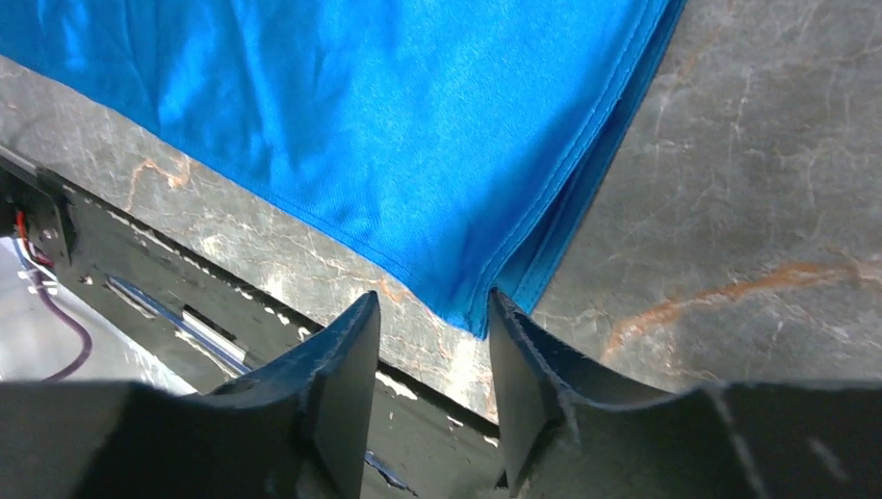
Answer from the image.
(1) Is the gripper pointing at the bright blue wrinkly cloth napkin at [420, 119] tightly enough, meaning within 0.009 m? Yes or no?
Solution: No
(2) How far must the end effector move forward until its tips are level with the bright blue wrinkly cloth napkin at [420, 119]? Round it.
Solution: Approximately 0.07 m
